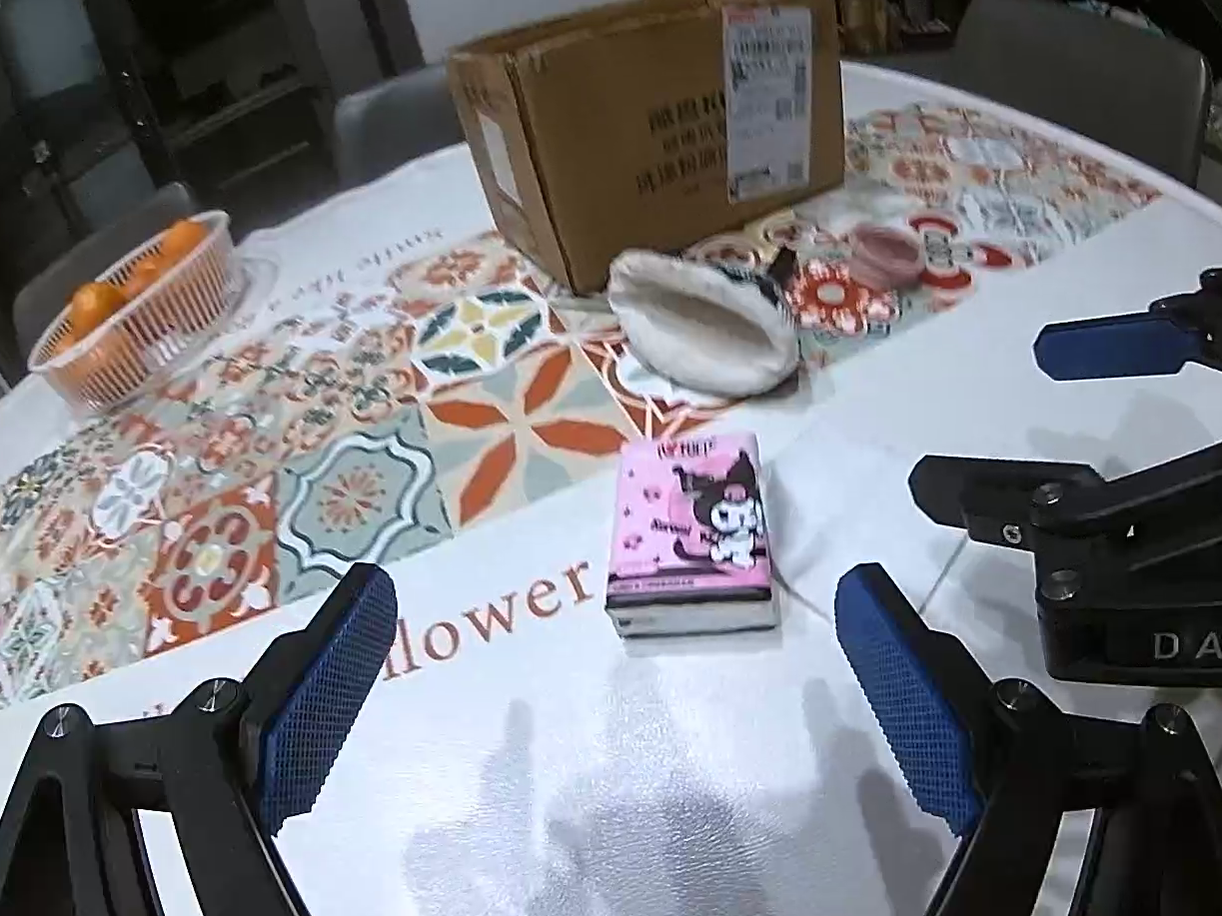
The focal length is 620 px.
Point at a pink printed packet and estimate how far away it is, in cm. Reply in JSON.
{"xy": [691, 569], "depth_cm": 18.3}
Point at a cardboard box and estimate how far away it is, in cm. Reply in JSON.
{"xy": [598, 118], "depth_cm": 30.1}
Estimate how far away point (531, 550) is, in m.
0.23
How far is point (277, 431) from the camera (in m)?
0.33
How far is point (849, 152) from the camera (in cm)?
46.7
